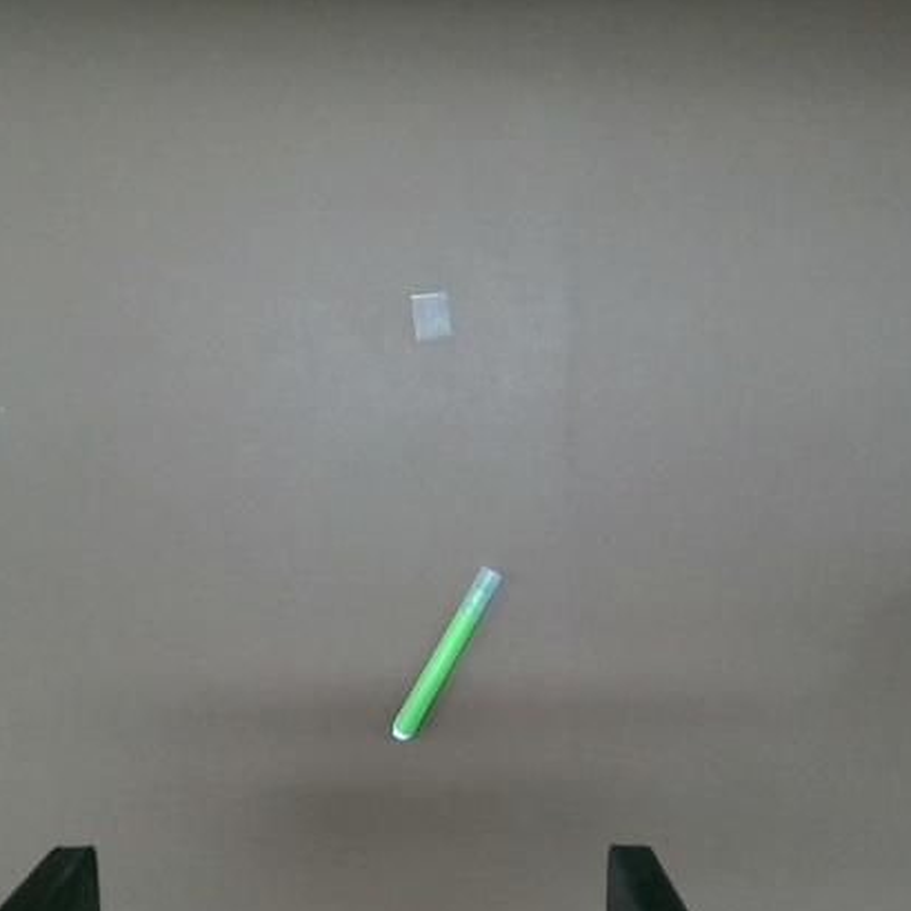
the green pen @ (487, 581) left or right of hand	right
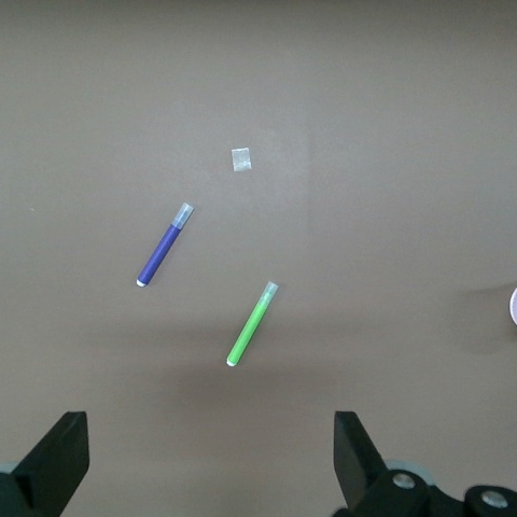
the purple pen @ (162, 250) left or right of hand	left
